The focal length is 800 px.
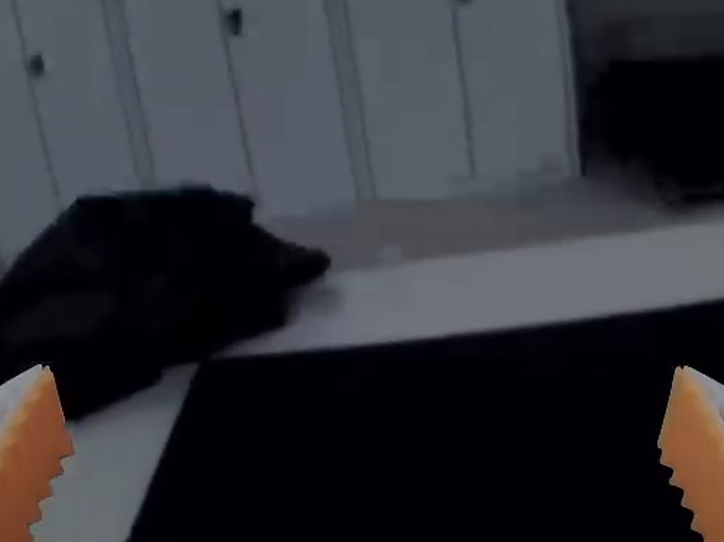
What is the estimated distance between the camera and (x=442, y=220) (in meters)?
3.148

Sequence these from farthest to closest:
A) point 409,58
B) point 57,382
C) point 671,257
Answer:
1. point 409,58
2. point 671,257
3. point 57,382

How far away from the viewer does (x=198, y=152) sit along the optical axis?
10.974ft

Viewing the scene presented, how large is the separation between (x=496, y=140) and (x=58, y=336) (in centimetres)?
275.7

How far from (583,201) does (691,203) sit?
459 mm

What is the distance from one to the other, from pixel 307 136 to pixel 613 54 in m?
1.444

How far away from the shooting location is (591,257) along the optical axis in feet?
3.285

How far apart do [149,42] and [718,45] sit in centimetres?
261.3

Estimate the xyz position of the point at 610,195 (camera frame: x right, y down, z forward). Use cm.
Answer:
(102.0, -30.7, 313.3)

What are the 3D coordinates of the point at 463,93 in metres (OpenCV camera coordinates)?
(0.418, -0.735, 3.219)

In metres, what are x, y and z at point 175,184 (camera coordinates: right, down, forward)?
(-0.818, -0.378, 3.401)

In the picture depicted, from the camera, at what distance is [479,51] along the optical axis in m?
3.146

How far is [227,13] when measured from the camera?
3.094m

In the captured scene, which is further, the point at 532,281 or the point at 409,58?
the point at 409,58

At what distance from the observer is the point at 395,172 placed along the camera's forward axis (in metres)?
3.365

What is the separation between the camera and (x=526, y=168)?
3.339 m

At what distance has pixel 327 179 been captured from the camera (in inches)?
133.32

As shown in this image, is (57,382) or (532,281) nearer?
(57,382)

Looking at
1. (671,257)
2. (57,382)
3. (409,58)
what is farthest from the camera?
(409,58)

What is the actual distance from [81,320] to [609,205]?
2.629 metres

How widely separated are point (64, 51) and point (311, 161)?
121.9 centimetres

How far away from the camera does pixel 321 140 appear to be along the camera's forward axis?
130.71 inches

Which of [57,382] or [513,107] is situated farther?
[513,107]
